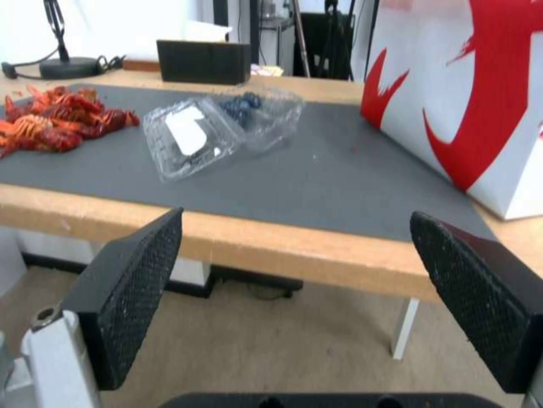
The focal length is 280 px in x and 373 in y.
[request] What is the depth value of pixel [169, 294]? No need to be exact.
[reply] About 50 inches.
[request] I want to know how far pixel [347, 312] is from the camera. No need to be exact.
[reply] About 48 inches.
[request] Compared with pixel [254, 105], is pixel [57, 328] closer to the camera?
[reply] Yep.
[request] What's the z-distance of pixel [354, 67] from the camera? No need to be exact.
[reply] About 100 inches.
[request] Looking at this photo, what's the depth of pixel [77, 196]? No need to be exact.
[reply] About 12 inches.
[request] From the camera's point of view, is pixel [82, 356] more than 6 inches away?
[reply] Nope.
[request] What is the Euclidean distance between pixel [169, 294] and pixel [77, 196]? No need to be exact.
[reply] About 41 inches.
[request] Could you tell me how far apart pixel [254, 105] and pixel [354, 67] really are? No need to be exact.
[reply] About 93 inches.
